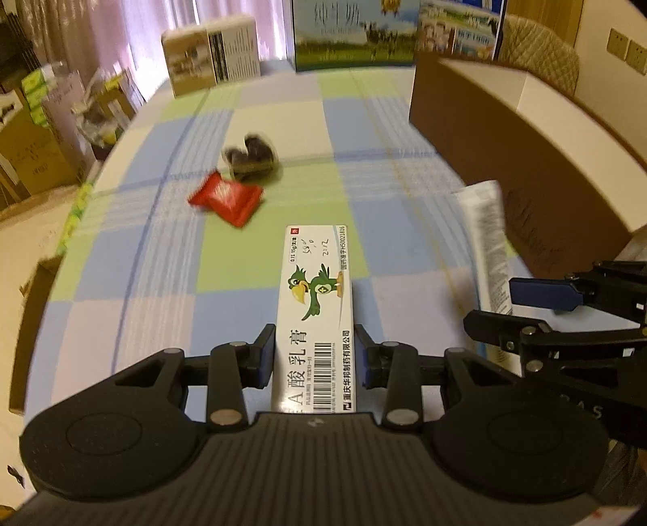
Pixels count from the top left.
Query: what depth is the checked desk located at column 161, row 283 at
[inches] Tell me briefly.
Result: It's about 9.6 inches away.
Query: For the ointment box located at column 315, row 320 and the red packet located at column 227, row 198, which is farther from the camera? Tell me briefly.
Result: The red packet is further.
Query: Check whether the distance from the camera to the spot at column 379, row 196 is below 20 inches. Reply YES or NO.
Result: YES
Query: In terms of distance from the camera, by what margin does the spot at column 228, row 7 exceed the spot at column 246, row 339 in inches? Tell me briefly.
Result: Estimated 31.5 inches.
